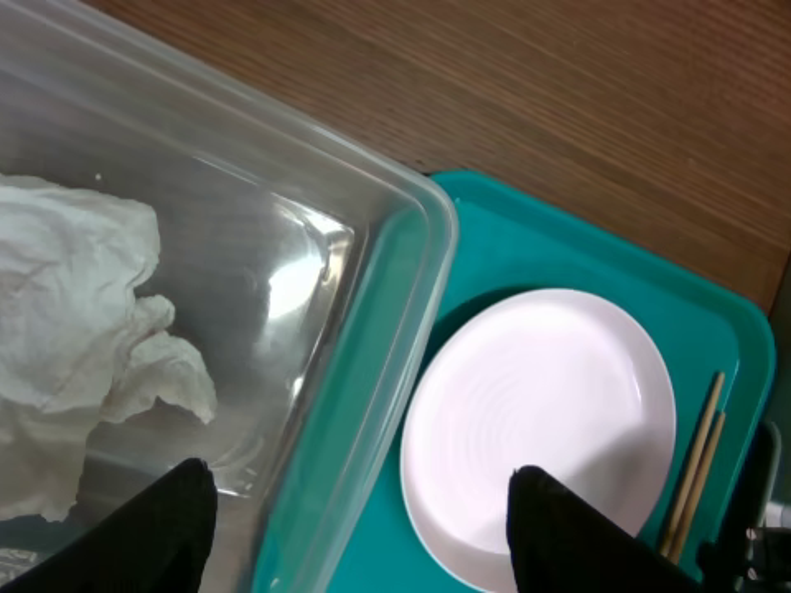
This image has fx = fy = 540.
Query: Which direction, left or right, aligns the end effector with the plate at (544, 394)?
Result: right
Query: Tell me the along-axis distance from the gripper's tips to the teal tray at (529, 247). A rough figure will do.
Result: 24 cm
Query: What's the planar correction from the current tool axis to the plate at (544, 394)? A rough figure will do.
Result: right 11 cm; down 13 cm
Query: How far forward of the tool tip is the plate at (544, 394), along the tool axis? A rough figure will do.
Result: 20 cm
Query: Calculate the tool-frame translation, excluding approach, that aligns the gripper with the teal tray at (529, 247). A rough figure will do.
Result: right 10 cm; down 4 cm
